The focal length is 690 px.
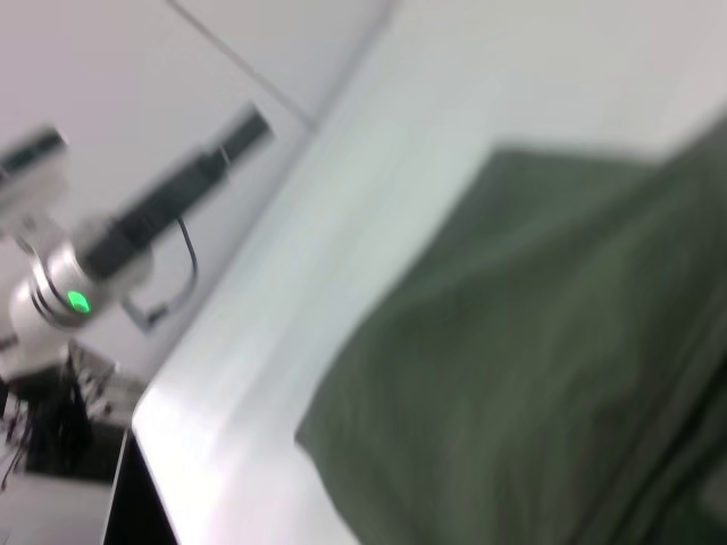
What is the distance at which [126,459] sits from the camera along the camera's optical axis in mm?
771

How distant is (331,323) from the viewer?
0.591 m

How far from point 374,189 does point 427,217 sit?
0.143 m

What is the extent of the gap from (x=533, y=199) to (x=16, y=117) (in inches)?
26.02

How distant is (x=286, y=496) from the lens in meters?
0.491

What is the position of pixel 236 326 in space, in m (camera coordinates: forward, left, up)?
(0.772, 0.149, -0.057)

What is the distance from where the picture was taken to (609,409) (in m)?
0.298

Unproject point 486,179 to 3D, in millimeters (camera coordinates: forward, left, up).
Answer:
(497, -85, 69)

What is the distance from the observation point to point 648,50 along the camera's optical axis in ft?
1.412

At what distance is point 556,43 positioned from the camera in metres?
0.534

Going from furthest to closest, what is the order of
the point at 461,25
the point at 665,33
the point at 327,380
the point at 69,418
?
the point at 69,418
the point at 461,25
the point at 327,380
the point at 665,33

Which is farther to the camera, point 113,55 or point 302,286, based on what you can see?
point 113,55

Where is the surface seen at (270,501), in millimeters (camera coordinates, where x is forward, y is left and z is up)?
(504, 72, -165)

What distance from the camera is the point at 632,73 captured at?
431 mm

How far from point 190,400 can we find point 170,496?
0.126 metres

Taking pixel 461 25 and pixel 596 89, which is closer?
pixel 596 89

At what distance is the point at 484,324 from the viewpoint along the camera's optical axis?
404 mm

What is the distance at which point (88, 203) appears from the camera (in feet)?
2.853

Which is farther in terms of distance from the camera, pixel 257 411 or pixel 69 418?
pixel 69 418

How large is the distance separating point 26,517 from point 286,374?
5.008ft

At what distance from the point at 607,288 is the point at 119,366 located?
71.4 centimetres

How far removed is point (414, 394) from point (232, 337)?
0.389 meters

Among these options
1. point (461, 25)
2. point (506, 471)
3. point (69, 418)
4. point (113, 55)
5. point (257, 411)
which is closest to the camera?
point (506, 471)
